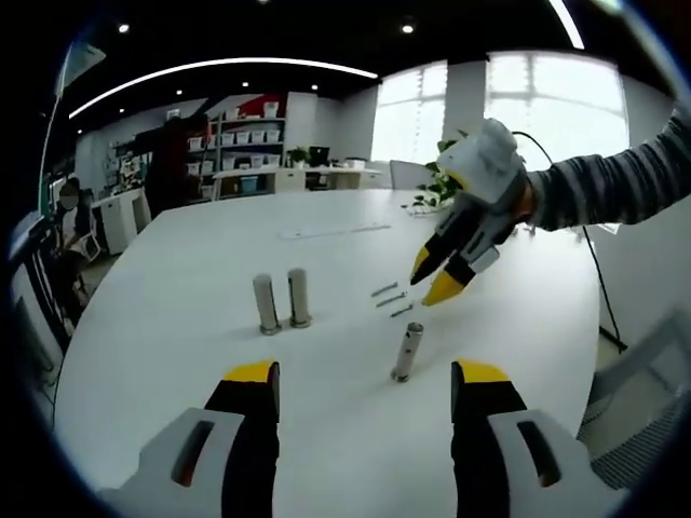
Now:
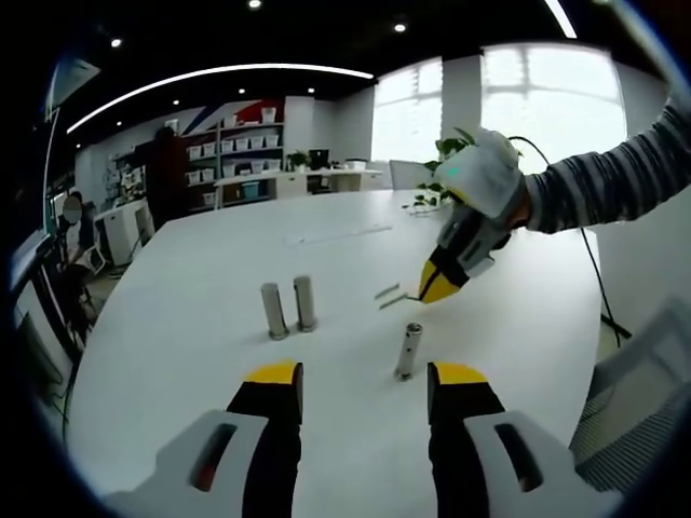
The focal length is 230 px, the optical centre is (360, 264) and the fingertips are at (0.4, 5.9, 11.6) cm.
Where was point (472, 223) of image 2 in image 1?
[473, 215]
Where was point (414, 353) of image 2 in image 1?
[413, 354]
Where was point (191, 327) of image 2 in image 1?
[181, 318]
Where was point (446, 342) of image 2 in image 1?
[447, 344]
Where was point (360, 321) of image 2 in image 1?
[355, 318]
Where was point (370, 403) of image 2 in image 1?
[364, 404]
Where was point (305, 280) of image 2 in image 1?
[299, 273]
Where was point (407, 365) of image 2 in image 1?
[405, 366]
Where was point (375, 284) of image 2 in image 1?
[372, 282]
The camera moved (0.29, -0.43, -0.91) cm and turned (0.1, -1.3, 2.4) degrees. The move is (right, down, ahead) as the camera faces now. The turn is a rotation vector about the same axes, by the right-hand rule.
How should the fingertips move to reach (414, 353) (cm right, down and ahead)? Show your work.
In image 1: (413, 354)
Lens distortion: small
With the camera's turn undone = (413, 354) rotated by (-0.1, 1.3, -2.4) degrees = (422, 353)
Shift in x = 422 − 414 = 8 px, too small to triangulate
Depth ≈ 18.5 cm
Right of the camera ≈ 4.7 cm
Down from the camera ≈ 7.7 cm
From the fingertips = (right, down, depth) − fingertips = (4.7, 7.7, 18.5) − (0.4, 5.9, 11.6) = (4.3, 1.8, 6.9) cm
Would closing now pinch that exact spot? no
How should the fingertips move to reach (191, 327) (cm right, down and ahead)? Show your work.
In image 1: (181, 318)
Lens distortion: too large to triangulate
Depth ≈ 23.6 cm
Right of the camera ≈ -22.4 cm
Down from the camera ≈ 8.4 cm
From the fingertips = (right, down, depth) − fingertips = (-22.4, 8.4, 23.6) − (0.4, 5.9, 11.6) = (-22.8, 2.5, 12.0) cm
Would closing now pinch that exact spot? no
